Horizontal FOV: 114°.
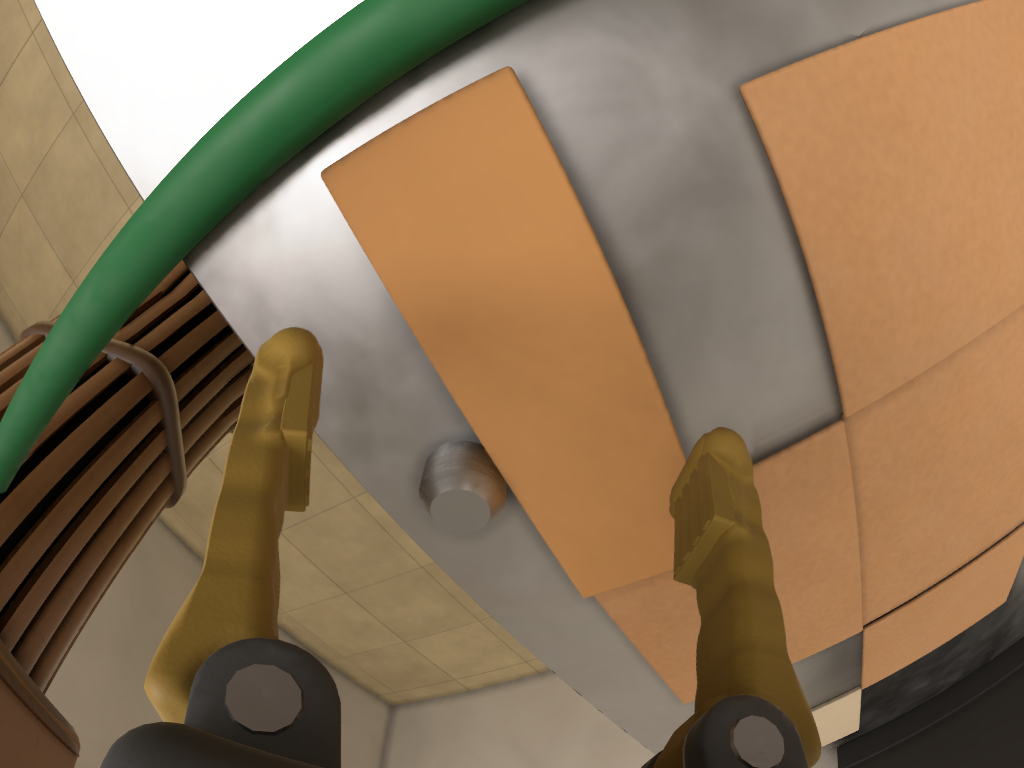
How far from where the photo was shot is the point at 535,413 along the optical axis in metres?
0.187

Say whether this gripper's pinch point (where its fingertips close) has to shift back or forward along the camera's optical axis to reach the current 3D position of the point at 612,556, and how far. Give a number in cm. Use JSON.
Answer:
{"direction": "forward", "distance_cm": 8.6}

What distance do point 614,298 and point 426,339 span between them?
0.065 meters

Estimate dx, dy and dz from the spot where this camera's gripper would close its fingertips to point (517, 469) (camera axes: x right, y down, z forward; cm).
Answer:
(0.3, 2.3, 6.4)

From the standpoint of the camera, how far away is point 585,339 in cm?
17.3

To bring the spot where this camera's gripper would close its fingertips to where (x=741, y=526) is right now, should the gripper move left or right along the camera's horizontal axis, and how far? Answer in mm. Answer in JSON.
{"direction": "right", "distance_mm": 51}

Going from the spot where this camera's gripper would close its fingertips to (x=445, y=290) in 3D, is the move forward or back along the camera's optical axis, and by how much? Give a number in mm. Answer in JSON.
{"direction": "forward", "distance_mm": 31}

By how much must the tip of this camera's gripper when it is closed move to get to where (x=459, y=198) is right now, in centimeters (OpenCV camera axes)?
(-1.6, -6.8, 1.6)

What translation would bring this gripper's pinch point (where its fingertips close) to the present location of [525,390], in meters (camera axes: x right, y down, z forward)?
(0.005, -0.008, 0.047)

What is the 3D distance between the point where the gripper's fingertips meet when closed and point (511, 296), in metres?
0.050

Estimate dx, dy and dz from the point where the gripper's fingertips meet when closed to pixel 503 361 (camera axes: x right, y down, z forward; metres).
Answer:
(-0.003, -0.018, 0.042)

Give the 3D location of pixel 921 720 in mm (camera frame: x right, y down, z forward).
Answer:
(519, 426, 401)

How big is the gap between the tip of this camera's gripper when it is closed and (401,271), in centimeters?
6.6

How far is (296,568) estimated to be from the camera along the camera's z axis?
1.400 m

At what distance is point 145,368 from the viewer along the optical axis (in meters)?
0.443

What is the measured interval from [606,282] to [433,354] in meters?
0.064

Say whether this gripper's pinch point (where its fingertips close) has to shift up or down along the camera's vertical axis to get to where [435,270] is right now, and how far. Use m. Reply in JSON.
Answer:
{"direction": "up", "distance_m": 0.048}

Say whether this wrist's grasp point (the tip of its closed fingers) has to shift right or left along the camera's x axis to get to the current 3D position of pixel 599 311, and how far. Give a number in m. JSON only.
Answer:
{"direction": "right", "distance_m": 0.029}

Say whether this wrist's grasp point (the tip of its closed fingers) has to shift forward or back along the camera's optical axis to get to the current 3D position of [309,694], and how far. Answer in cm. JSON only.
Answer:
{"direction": "back", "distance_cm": 8.7}

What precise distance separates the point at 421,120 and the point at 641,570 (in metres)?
0.208
